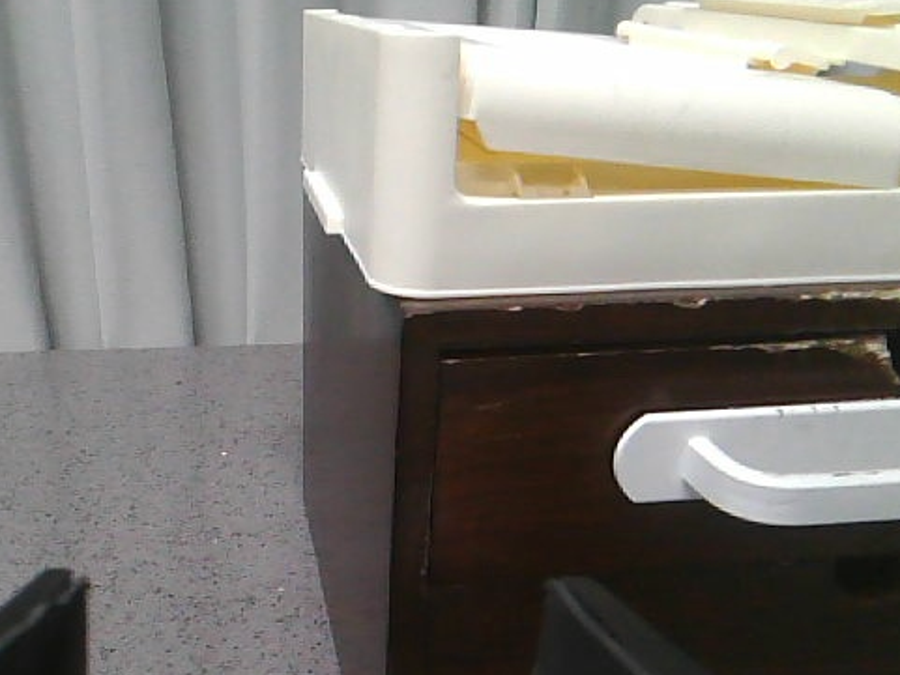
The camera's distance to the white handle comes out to 11.1 inches.
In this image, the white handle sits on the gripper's right.
